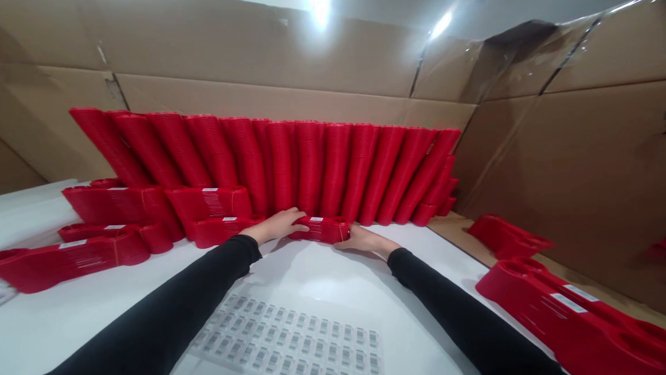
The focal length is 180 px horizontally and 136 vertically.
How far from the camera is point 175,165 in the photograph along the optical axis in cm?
32.5

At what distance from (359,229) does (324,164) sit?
0.205 meters

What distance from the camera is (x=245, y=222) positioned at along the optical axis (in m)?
0.365

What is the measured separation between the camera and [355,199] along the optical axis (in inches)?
18.83

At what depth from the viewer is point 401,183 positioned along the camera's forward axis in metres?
0.485

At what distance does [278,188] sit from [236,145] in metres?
0.147

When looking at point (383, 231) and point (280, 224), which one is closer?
point (280, 224)

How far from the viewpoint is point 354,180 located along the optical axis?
0.449m

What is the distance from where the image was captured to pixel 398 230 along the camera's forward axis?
1.717 ft

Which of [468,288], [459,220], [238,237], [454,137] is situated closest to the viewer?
[238,237]

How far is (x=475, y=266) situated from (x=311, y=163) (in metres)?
0.450

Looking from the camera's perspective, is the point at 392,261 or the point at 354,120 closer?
the point at 392,261

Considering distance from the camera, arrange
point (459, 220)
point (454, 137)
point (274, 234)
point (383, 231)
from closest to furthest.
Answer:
point (274, 234)
point (454, 137)
point (383, 231)
point (459, 220)

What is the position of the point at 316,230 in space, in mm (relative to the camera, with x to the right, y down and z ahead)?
(-39, 130, 403)

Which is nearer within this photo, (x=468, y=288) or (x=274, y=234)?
(x=274, y=234)

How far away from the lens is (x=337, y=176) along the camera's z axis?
1.418ft

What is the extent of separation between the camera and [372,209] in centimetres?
50.8

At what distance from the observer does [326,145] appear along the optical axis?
40.2cm

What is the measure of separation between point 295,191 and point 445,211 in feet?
1.619

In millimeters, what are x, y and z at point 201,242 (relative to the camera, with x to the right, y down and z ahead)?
(-281, 157, 353)

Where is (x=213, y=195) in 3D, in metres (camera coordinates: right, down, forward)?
(-0.246, 0.021, 0.345)

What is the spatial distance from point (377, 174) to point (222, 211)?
0.379 meters

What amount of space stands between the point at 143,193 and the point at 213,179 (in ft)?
0.408
